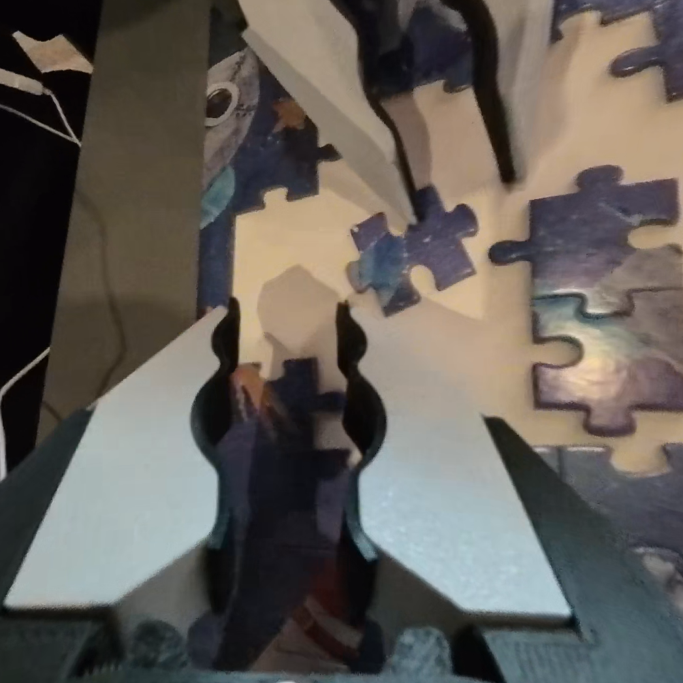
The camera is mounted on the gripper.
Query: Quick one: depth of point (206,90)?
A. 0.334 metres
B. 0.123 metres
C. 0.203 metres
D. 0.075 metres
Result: C
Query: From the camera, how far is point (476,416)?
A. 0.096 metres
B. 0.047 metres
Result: A
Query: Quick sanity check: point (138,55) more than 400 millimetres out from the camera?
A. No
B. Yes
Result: A
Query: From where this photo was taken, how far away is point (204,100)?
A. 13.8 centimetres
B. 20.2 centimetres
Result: B
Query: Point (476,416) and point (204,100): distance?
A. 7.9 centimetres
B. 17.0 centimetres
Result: B
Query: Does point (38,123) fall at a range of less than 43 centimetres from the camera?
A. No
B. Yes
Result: B
